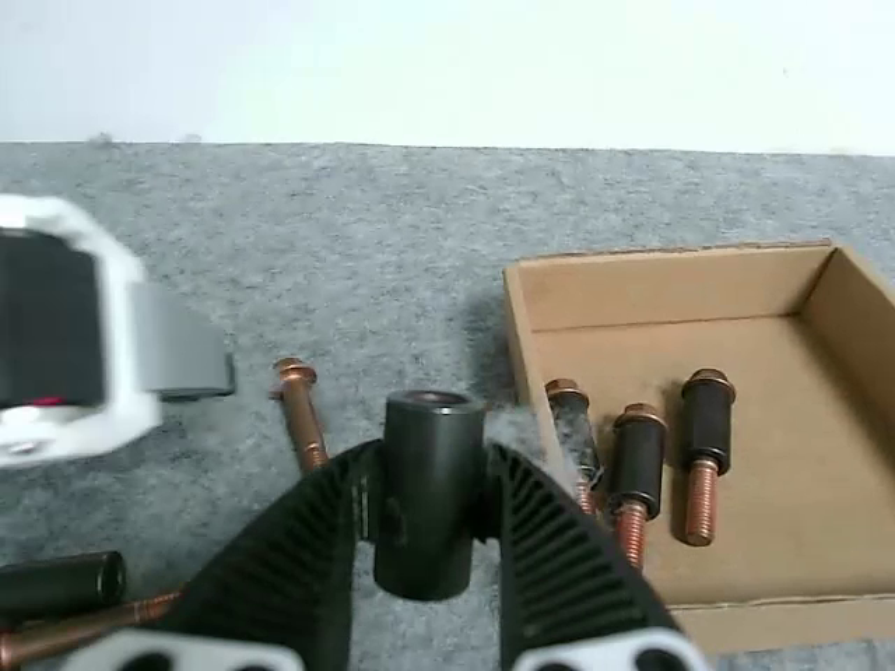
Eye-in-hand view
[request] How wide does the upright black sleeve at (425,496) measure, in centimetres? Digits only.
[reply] 1.9
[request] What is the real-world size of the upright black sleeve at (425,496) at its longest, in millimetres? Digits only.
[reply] 39
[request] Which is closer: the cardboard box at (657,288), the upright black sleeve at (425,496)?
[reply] upright black sleeve
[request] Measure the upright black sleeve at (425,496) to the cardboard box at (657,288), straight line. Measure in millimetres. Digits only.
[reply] 198
